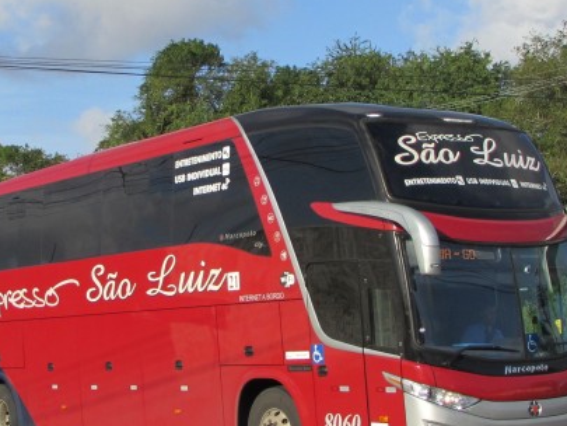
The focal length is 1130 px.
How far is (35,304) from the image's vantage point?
1623 centimetres

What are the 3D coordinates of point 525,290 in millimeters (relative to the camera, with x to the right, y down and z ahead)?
(2392, 767, 11251)

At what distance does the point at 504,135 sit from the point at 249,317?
3399mm

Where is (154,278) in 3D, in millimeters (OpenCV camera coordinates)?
(-1576, 796, 13825)

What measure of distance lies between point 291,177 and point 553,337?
3.13m

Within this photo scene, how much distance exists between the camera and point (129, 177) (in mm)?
14611

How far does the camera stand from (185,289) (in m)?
13.3

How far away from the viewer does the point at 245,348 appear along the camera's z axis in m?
12.4

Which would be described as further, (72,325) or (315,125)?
(72,325)

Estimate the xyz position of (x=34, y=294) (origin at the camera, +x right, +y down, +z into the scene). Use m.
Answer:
(-3.60, 1.18, 16.27)

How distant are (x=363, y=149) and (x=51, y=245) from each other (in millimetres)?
6267

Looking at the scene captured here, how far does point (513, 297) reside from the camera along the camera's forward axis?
36.5 feet

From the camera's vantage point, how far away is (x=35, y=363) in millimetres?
16314

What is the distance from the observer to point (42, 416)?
16.1 m

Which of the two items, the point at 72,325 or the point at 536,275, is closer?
the point at 536,275

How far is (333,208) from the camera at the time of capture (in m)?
11.5

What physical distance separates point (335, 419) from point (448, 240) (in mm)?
2113

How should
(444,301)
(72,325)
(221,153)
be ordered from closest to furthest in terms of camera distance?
(444,301)
(221,153)
(72,325)

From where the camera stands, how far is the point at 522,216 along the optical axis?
11653mm

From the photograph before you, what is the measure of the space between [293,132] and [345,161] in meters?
0.84

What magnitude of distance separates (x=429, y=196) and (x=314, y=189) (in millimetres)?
1238

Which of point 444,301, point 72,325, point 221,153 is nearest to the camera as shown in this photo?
point 444,301

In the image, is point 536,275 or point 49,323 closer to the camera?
point 536,275
